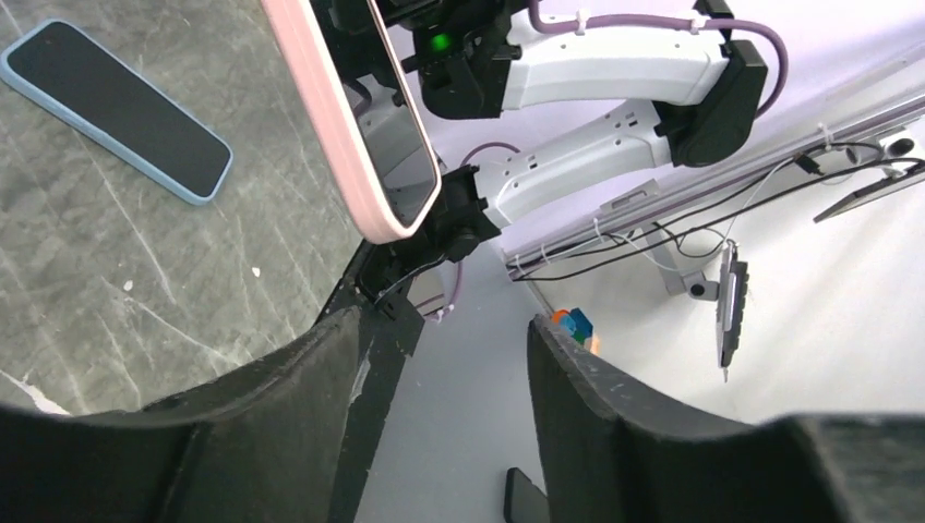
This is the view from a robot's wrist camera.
Q: Relative to my fingertips, how far to the side is the pink phone case at (358, 184)? Measure in inches. Answer in a sentence.
A: The side-to-side move that centers the gripper on the pink phone case at (358, 184) is 0.8 inches left.
Q: Relative to my fingertips, how far to the side is the blue case at (46, 102)? Measure in inches. Answer in a sentence.
A: The side-to-side move that centers the gripper on the blue case at (46, 102) is 10.8 inches left.
Q: please estimate depth for the pink phone case at (358, 184)
Measure in inches. Answer in a sentence.
A: Looking through the camera, the pink phone case at (358, 184) is about 4.9 inches away.
